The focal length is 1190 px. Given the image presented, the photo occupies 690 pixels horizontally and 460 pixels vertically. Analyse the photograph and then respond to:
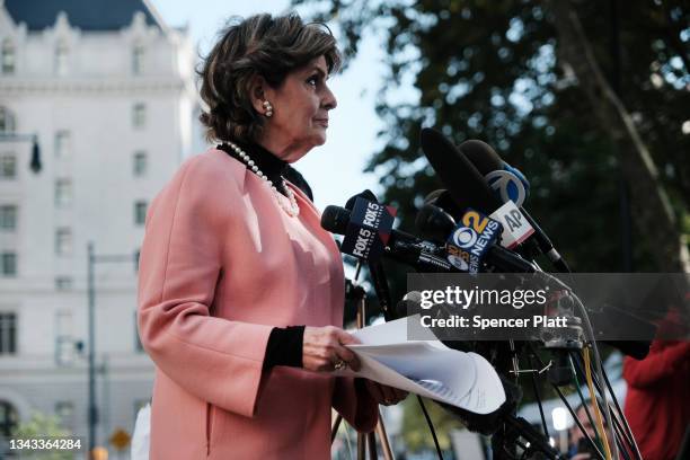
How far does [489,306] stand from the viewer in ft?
9.90

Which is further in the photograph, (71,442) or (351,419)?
(71,442)

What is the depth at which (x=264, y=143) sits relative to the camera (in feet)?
10.7

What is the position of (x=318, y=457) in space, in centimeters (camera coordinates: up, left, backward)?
(-57, 7, -300)

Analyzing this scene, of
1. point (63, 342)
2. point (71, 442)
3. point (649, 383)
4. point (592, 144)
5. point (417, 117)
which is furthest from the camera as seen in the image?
point (63, 342)

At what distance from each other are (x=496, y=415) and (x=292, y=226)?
0.76 m

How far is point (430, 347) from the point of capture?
270cm

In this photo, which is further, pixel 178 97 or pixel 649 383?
pixel 178 97

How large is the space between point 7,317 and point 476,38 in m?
57.4

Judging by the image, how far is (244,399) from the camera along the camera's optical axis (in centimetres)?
278

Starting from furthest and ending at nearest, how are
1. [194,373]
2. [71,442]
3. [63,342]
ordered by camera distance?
1. [63,342]
2. [71,442]
3. [194,373]

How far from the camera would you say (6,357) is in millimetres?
66938

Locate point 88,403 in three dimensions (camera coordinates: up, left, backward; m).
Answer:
(-9.58, 14.20, -66.06)

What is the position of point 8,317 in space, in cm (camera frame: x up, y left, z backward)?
(-496, 1910, -6769)

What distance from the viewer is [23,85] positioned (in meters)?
68.5

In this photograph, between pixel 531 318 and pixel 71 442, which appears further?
pixel 71 442

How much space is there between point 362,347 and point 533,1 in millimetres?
12143

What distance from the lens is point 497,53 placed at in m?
15.5

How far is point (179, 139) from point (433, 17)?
54323mm

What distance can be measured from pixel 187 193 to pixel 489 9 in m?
11.4

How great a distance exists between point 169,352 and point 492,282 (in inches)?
32.3

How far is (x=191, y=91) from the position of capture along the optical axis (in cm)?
7075

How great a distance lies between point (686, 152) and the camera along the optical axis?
14.2 m
